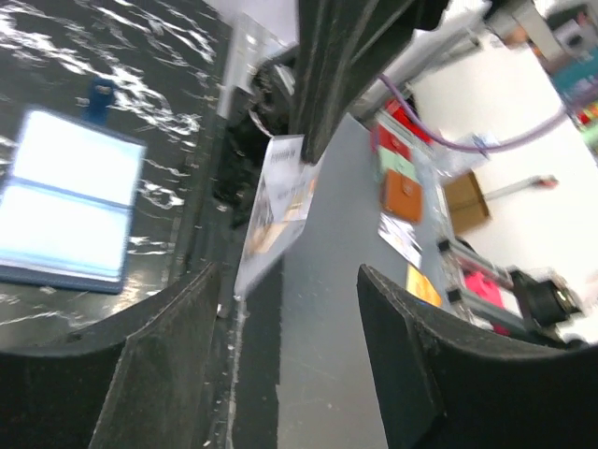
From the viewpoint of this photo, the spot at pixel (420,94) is 10.1 feet away.
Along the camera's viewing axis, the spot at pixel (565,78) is 7.8 feet out.
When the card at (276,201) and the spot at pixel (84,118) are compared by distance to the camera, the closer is the card at (276,201).
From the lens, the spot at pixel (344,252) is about 1.8 feet away.
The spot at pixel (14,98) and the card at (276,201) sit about 1.1 feet from each other.
